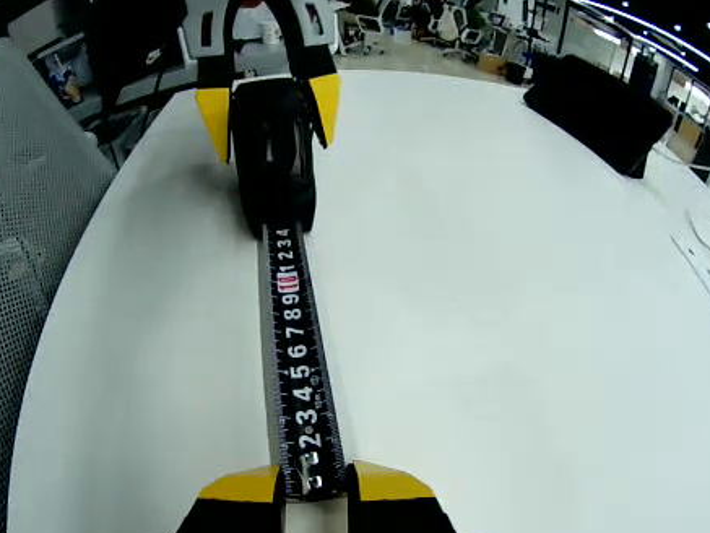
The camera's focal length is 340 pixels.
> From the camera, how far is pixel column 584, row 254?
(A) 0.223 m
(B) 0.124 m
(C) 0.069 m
(A) 0.223 m
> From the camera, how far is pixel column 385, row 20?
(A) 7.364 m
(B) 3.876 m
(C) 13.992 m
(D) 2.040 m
(B) 3.876 m
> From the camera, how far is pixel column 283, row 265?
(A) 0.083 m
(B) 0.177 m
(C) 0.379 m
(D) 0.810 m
(B) 0.177 m
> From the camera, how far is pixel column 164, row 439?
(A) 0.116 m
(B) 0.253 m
(A) 0.116 m
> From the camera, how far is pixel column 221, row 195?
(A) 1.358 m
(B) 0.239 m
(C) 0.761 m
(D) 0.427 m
(B) 0.239 m
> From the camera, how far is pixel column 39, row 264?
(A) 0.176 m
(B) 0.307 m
(A) 0.176 m
